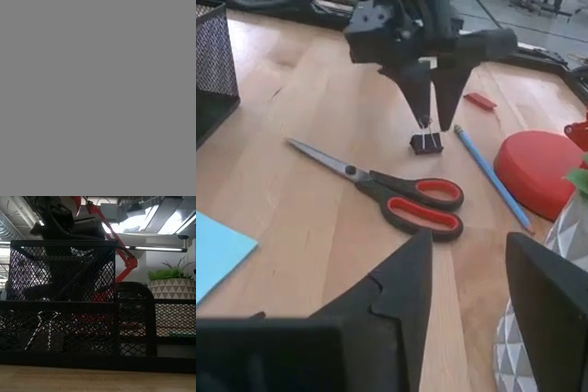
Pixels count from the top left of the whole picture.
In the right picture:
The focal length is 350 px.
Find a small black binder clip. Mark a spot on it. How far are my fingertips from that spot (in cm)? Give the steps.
Where the fingertips would meet: at (470, 253), depth ≈ 10.9 cm
Small black binder clip: at (427, 143), depth ≈ 38.6 cm
Forward = object depth − fingertip depth = 38.6 − 10.9 = 27.7 cm
Right of the fingertips ≈ -2.0 cm
Down from the fingertips ≈ -7.4 cm
Total distance = √(forward² + right² + down²) = √(27.7² + (-2.0)² + (-7.4)²) = 28.7 cm
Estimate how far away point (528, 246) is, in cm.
9.0
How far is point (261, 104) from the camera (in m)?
0.39
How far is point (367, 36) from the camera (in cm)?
29.4
